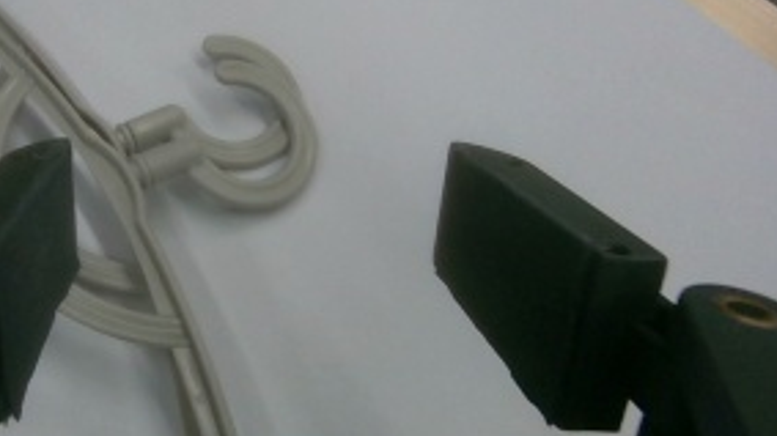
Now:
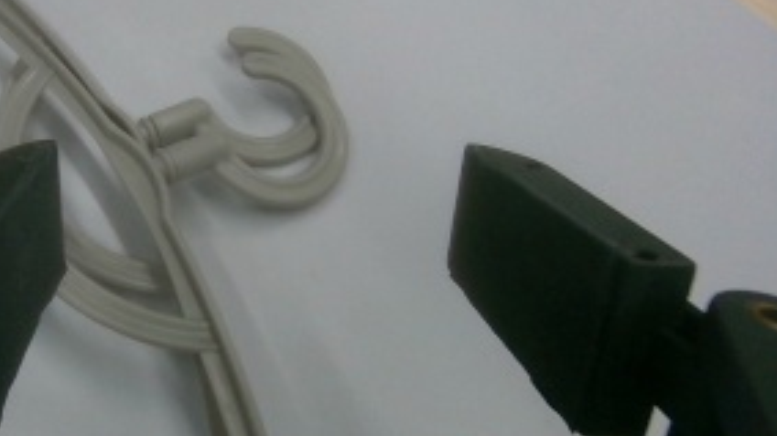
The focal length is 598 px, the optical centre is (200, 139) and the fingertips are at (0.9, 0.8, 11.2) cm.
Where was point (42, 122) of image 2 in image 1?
[23, 129]
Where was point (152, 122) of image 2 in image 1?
[129, 128]
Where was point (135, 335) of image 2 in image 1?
[112, 333]
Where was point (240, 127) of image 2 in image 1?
[213, 132]
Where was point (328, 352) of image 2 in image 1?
[296, 346]
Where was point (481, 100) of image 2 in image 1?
[451, 102]
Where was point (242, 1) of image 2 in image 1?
[217, 8]
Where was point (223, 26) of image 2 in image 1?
[197, 32]
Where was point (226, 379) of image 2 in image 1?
[197, 373]
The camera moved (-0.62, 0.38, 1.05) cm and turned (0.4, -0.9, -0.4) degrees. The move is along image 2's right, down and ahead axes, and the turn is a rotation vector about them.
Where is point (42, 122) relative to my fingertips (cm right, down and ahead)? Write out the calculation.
In image 1: (23, 129)
Lens distortion: small
With the camera's turn undone = (23, 129) rotated by (-0.4, 0.9, 0.4) degrees = (33, 132)
Shift in y = 132 - 122 = 10 px
Pixels from centre = 132 - 139 = -7 px
Depth = (focal length × move down - pixels from centre × move ahead) / shift = (598 × 0.38 - (-7) × 1.05) / 10 = (227.24 - (-7.35)) / 10 = 234.59 / 10 = 23.5 cm
Right of the camera = (x - centre x) × depth / focal length = (42 - 200) × 23.5 / 598 = -6.2 cm
Down from the camera = (y - centre y) × depth / focal length = (122 - 139) × 23.5 / 598 = -0.7 cm
From the fingertips = (right, down, depth) - fingertips = (-6.2, -0.7, 23.5) - (0.9, 0.8, 11.2) = (-7.1, -1.5, 12.3) cm
Between the fingers? no
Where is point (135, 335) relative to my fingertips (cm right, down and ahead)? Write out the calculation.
In image 1: (112, 333)
Lens distortion: small
With the camera's turn undone = (112, 333) rotated by (-0.4, 0.9, 0.4) degrees = (120, 337)
Shift in x = 120 - 135 = -15 px
Pixels from centre = 120 - 200 = -80 px
Depth = (focal length × move right - pixels from centre × move ahead) / shift = (598 × (-0.62) - (-80) × 1.05) / (-15) = (-370.76 - (-84)) / (-15) = -286.76 / (-15) = 19.1 cm
Right of the camera = (x - centre x) × depth / focal length = (135 - 200) × 19.1 / 598 = -2.1 cm
Down from the camera = (y - centre y) × depth / focal length = (335 - 139) × 19.1 / 598 = 6.3 cm
From the fingertips = (right, down, depth) - fingertips = (-2.1, 6.3, 19.1) - (0.9, 0.8, 11.2) = (-3.0, 5.5, 7.9) cm
Between the fingers? no
